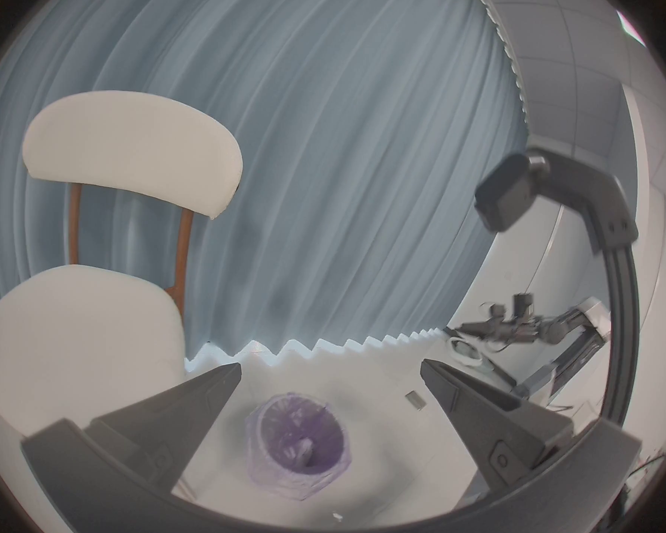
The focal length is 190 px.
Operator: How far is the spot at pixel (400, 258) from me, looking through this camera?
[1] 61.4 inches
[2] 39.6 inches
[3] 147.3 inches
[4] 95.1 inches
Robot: 2
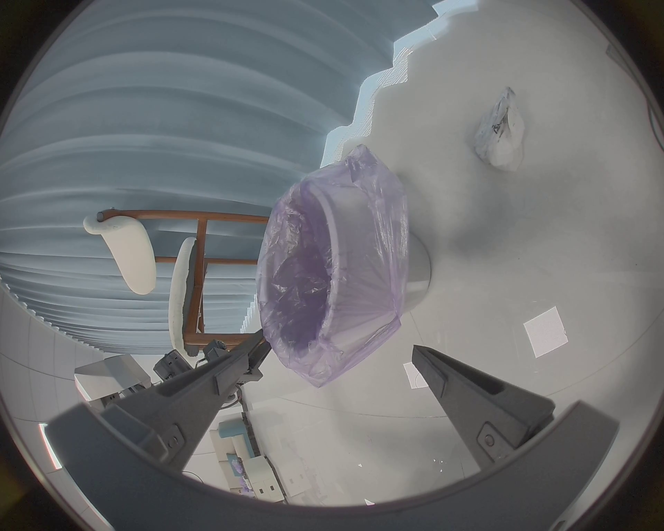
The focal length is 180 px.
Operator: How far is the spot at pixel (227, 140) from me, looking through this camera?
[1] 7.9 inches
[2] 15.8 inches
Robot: 2
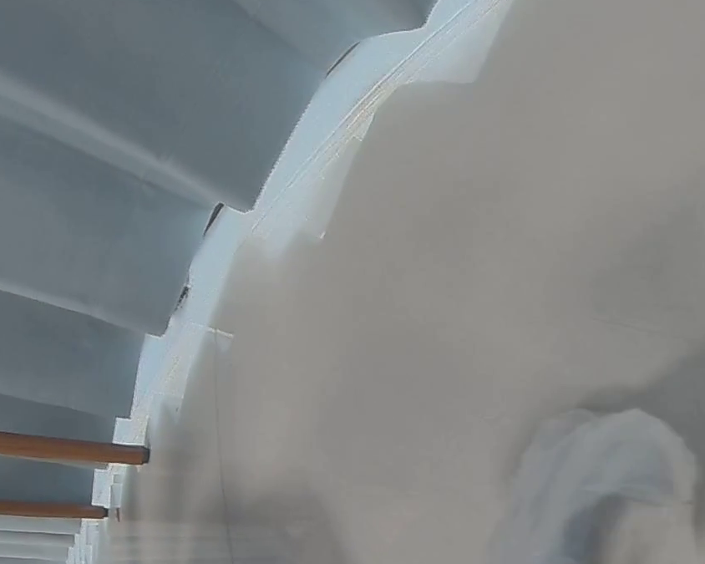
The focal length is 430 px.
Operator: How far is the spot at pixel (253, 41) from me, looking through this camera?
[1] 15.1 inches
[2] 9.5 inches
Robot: 1
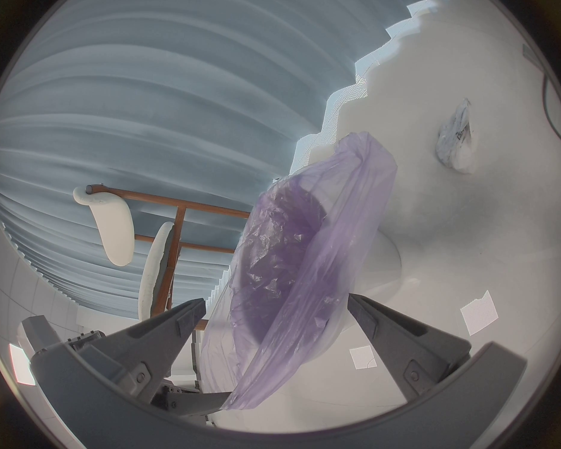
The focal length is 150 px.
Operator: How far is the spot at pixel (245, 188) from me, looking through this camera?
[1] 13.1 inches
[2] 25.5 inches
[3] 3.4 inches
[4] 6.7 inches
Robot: 2
